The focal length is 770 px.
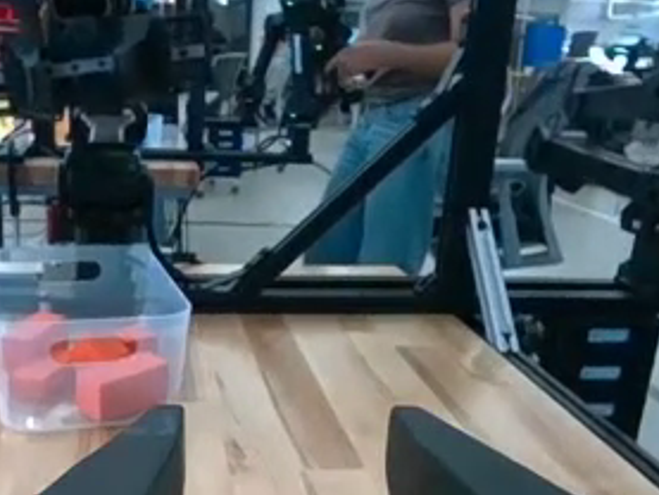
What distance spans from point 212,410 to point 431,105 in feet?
1.247

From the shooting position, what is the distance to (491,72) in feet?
2.525

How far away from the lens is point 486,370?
681mm

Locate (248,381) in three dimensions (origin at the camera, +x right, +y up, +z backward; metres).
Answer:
(-0.066, -0.107, -0.605)

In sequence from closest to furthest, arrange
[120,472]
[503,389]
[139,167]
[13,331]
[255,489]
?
[120,472]
[255,489]
[13,331]
[503,389]
[139,167]

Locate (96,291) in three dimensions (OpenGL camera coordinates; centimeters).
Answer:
(-21.4, -4.0, -68.4)

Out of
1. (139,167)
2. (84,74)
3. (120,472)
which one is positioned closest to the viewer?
(120,472)

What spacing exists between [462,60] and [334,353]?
30.6 centimetres

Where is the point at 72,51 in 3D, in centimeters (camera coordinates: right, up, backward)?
(-20.2, 15.4, -59.7)

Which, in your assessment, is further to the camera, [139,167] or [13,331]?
[139,167]

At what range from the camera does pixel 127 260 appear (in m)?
0.691

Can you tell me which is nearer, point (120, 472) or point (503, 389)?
point (120, 472)

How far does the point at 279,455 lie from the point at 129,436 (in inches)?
16.71

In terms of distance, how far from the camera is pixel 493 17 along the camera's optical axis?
2.483 ft

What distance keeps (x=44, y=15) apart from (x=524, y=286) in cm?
56.6

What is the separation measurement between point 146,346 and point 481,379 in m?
0.289

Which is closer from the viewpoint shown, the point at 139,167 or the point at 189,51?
the point at 189,51

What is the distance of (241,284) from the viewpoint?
0.769m

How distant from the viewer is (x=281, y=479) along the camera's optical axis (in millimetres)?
468

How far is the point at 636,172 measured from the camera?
0.879 meters

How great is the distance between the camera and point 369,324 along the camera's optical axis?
76.8 cm

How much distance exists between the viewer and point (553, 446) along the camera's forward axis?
0.550 metres

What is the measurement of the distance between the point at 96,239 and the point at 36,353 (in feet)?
0.788
